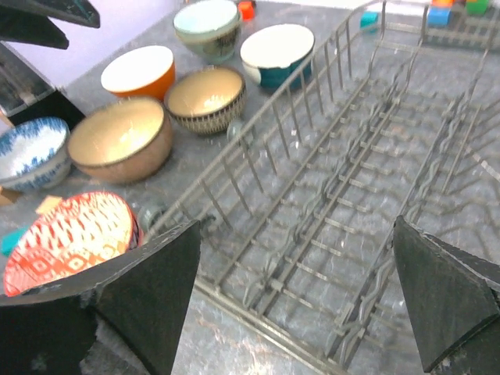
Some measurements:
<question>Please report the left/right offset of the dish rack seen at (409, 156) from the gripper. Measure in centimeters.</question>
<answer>13.1 right</answer>
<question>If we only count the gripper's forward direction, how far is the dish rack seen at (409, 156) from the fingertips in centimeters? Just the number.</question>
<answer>20.3</answer>
